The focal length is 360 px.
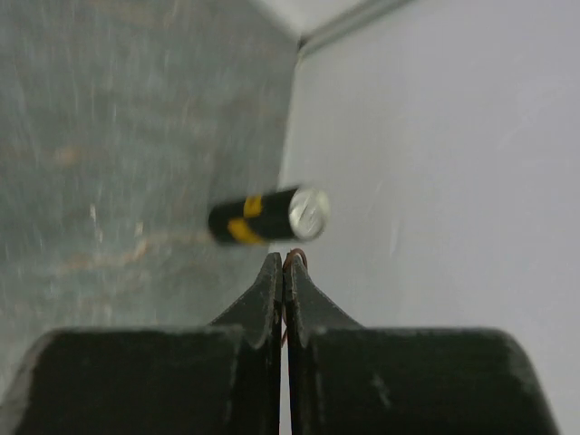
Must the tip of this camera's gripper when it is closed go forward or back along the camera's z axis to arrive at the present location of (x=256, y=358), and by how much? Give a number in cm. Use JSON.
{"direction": "back", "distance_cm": 10.6}

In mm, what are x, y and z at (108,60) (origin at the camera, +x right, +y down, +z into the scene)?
(-187, -164, 364)

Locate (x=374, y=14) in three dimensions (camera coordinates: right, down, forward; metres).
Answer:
(0.134, -0.314, 0.544)

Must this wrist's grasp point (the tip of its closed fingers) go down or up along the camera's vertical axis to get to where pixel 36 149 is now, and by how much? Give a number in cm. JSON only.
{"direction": "up", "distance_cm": 8.0}

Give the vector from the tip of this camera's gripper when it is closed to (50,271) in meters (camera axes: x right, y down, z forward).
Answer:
(-0.209, 0.029, 0.162)

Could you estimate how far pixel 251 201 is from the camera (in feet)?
1.24

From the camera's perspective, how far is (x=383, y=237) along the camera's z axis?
43.6 centimetres

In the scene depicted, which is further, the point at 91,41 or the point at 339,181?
the point at 339,181

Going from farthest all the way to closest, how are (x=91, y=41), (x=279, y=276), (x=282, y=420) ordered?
(x=91, y=41) > (x=279, y=276) > (x=282, y=420)

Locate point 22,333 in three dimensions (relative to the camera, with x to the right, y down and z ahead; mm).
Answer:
(-222, 97, 292)

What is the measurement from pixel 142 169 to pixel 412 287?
1.061ft

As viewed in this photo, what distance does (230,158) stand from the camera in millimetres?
470

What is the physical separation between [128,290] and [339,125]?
0.37 metres

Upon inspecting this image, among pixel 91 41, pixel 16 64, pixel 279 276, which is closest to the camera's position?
pixel 279 276

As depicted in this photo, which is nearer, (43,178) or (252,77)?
(43,178)

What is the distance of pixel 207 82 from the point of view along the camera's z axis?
45.3 cm

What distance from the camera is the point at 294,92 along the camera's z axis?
0.59 meters

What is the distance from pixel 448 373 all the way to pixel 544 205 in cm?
37.8

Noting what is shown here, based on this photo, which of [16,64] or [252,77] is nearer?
[16,64]

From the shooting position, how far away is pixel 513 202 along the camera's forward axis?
350 millimetres

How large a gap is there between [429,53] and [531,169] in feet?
0.70

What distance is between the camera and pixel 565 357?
290 mm

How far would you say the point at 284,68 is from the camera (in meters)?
0.56

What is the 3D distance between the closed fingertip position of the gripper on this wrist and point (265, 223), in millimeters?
208

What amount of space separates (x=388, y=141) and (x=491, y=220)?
17.0 centimetres

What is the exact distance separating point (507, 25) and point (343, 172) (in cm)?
25.6

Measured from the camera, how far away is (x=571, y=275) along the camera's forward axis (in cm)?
30.3
